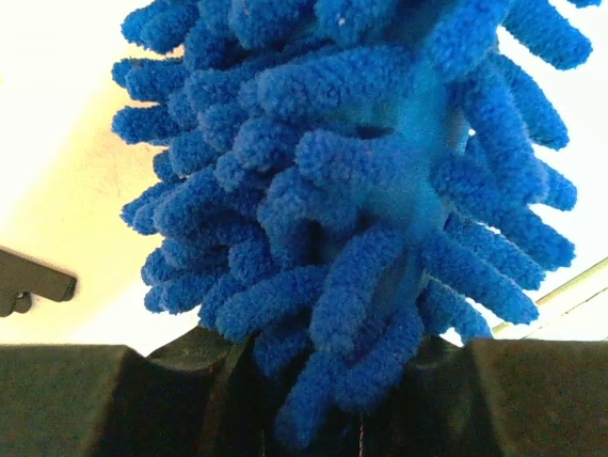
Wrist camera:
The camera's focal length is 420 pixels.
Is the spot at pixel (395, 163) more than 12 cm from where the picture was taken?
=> No.
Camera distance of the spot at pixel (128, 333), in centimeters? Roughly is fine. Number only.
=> 32
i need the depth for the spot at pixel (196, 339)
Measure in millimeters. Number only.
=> 85
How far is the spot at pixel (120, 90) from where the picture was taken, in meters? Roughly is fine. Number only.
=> 0.29
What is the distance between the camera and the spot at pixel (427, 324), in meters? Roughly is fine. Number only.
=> 0.09
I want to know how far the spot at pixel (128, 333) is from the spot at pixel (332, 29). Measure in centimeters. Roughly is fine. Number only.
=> 31
